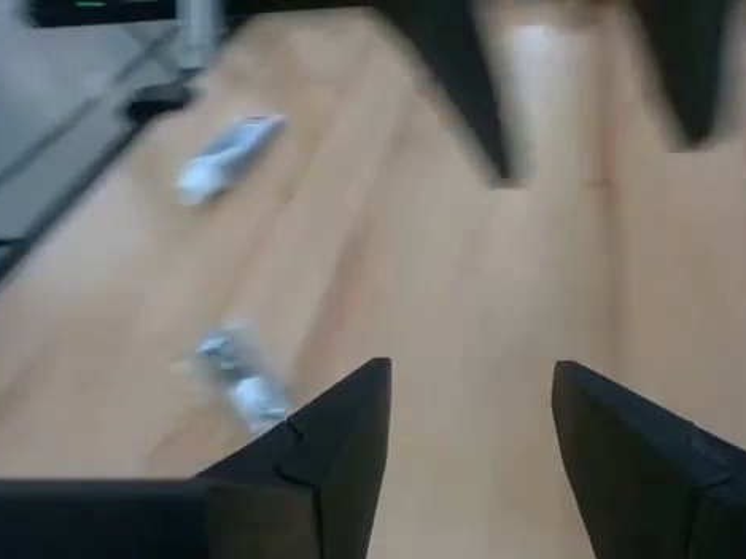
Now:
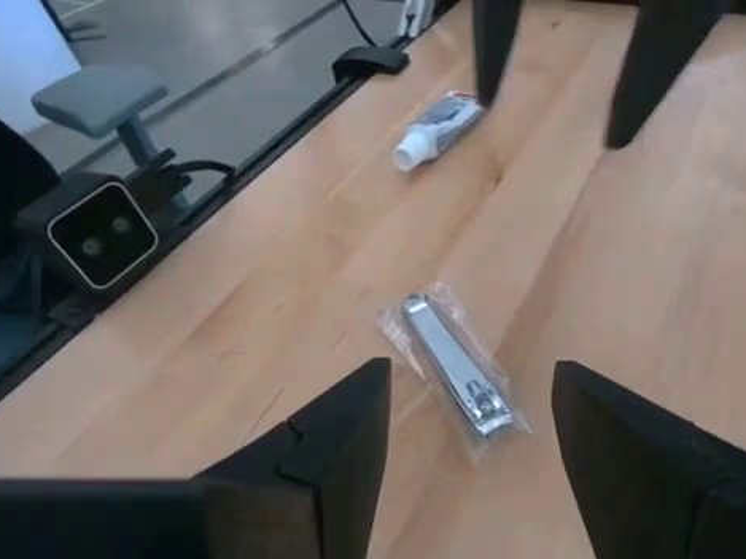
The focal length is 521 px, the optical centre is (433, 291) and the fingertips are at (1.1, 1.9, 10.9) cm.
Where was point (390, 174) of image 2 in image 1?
[185, 212]
